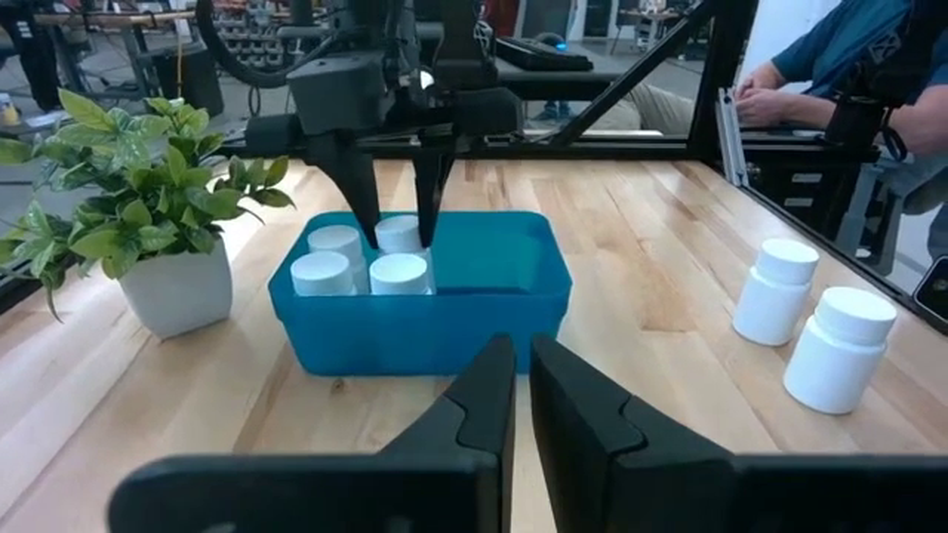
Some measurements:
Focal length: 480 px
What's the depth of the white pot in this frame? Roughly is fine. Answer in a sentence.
The camera is separated from the white pot by 33 cm.
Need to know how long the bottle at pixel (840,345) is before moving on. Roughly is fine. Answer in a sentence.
The object referred to as the bottle at pixel (840,345) is roughly 8 cm long.
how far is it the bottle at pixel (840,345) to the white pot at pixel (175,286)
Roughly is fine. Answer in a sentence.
The direct distance between the bottle at pixel (840,345) and the white pot at pixel (175,286) works out to 43 cm.
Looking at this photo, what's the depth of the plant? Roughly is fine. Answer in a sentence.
The picture puts the plant at a depth of 29 cm.
